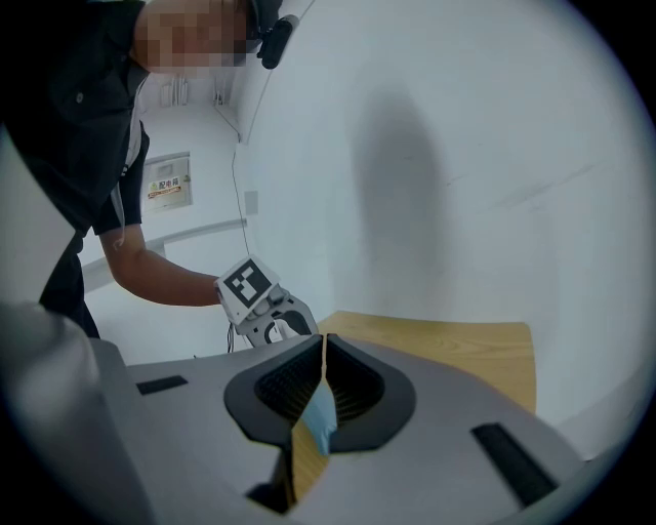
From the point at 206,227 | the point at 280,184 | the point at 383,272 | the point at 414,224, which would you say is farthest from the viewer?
the point at 206,227

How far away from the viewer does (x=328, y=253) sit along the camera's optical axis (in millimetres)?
590

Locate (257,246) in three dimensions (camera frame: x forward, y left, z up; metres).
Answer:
(1.167, 0.550, 0.112)

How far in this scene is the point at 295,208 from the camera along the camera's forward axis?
68.6 cm

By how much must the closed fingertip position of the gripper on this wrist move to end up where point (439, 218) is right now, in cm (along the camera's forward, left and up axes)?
(16.9, -23.9, 14.0)

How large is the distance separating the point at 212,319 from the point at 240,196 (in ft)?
3.07

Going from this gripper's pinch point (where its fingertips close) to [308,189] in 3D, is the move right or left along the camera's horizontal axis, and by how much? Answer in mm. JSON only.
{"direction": "left", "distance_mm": 69}

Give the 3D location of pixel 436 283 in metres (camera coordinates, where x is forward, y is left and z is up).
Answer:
(0.314, -0.251, -0.053)

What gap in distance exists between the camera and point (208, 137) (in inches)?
38.52

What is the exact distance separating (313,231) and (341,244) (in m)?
0.17

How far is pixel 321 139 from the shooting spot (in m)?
0.45

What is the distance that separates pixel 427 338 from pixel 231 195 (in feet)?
4.65

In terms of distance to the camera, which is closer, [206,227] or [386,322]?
[386,322]

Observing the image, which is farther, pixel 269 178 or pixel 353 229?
pixel 269 178

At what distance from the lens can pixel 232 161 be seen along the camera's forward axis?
107.4cm

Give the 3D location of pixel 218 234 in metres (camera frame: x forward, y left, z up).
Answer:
(1.017, 0.811, 0.198)

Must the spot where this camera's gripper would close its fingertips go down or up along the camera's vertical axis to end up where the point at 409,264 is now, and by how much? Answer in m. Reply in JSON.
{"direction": "up", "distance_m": 0.045}

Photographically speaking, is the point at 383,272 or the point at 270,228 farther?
the point at 270,228

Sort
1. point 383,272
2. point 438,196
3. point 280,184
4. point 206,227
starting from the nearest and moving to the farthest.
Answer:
point 438,196, point 383,272, point 280,184, point 206,227

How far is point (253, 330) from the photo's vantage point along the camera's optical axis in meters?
0.22

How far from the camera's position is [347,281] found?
0.55 m

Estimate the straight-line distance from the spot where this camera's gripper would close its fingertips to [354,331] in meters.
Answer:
0.38

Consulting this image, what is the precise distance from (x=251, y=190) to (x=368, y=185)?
3.294 feet

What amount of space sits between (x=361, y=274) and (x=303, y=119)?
0.63 meters

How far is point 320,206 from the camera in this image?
0.55m

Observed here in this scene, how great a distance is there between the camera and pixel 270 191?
86.5 cm

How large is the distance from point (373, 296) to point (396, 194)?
30.8 centimetres
